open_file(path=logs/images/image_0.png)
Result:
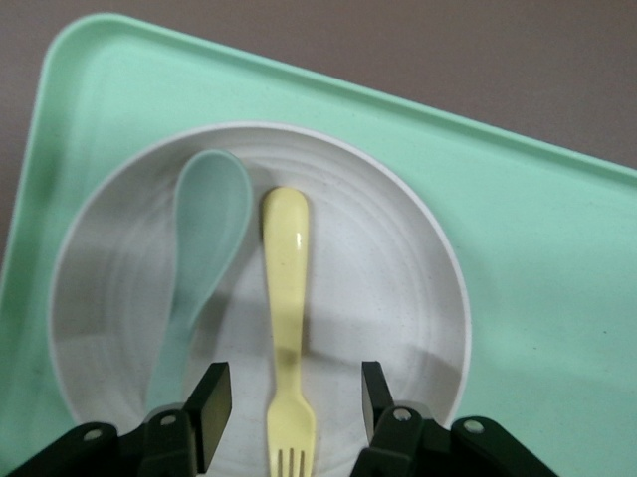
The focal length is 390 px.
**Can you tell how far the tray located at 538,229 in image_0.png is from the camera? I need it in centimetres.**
The tray located at 538,229 in image_0.png sits 18.8cm from the camera.

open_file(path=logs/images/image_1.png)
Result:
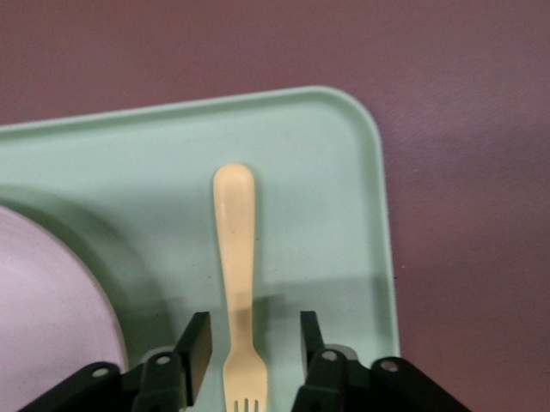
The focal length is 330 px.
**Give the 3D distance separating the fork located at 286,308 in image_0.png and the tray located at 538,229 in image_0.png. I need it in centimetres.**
The segment joining the fork located at 286,308 in image_0.png and the tray located at 538,229 in image_0.png has a length of 13.1cm.

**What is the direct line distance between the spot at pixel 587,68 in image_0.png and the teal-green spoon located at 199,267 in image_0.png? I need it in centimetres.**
As the crow flies, the spot at pixel 587,68 in image_0.png to the teal-green spoon located at 199,267 in image_0.png is 21.3cm.

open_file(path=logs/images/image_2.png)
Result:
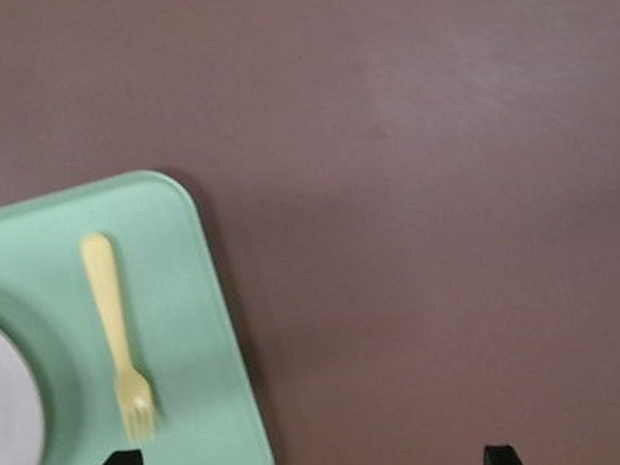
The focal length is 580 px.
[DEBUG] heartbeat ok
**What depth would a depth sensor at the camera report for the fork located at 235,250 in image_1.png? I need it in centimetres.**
Measured from the camera, the fork located at 235,250 in image_1.png is 17.4cm away.

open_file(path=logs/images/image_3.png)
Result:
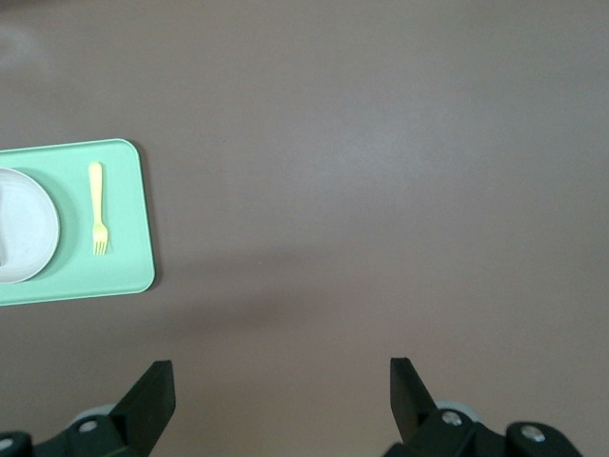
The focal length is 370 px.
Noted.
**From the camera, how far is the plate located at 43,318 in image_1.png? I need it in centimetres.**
The range from the camera to the plate located at 43,318 in image_1.png is 18.4cm.

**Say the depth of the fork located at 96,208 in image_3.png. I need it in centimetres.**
The range from the camera to the fork located at 96,208 in image_3.png is 62.9cm.

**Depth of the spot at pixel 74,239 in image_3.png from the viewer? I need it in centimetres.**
Seen from the camera, the spot at pixel 74,239 in image_3.png lies at a depth of 63.4cm.

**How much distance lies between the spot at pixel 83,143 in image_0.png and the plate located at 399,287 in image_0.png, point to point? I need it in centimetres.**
The segment joining the spot at pixel 83,143 in image_0.png and the plate located at 399,287 in image_0.png has a length of 17.9cm.

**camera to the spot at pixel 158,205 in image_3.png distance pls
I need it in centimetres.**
Along the camera's viewing axis, the spot at pixel 158,205 in image_3.png is 63.1cm out.

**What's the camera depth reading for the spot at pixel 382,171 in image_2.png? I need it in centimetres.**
The spot at pixel 382,171 in image_2.png sits 41.2cm from the camera.

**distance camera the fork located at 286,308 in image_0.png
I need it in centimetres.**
The camera sees the fork located at 286,308 in image_0.png at a depth of 19.2cm.

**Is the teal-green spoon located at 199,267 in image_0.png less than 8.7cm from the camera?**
no

